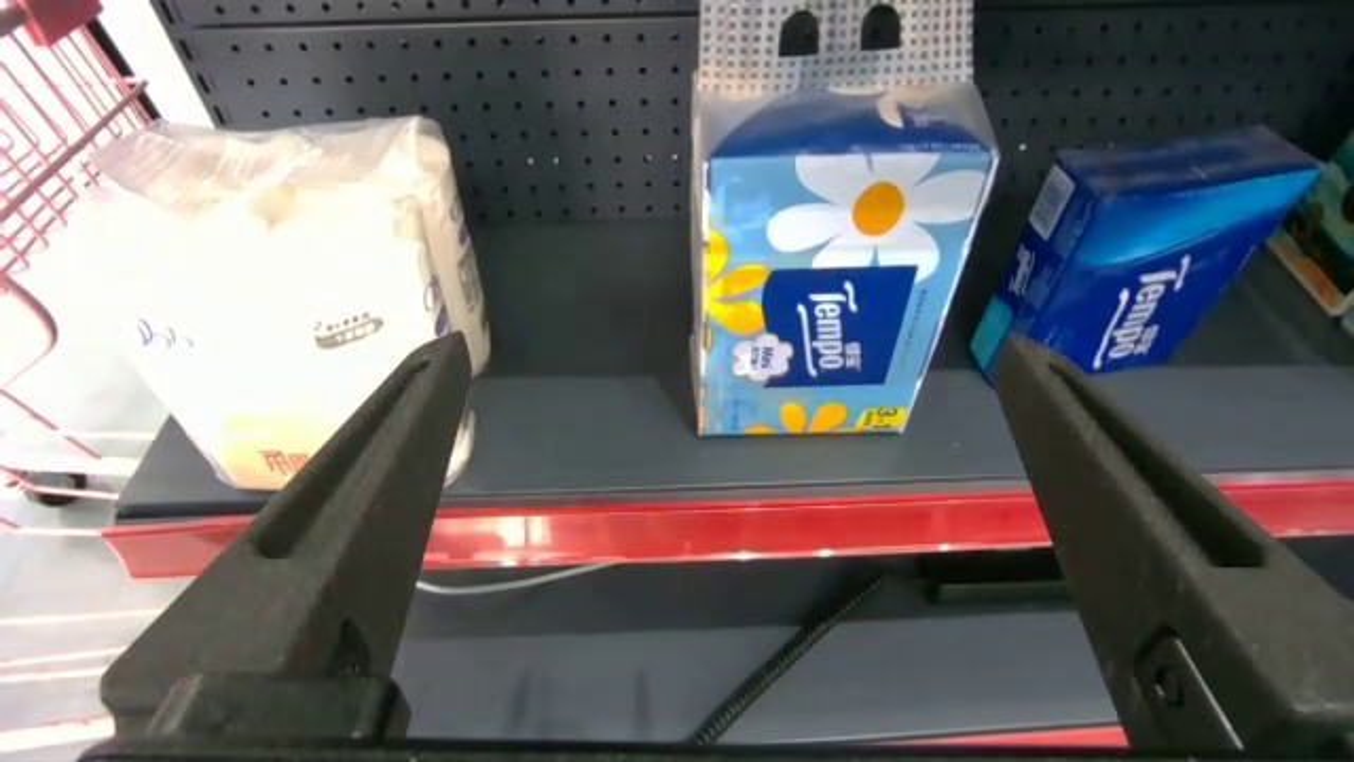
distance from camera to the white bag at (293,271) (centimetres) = 30.7
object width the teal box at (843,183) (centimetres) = 13.5
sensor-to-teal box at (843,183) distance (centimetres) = 31.4
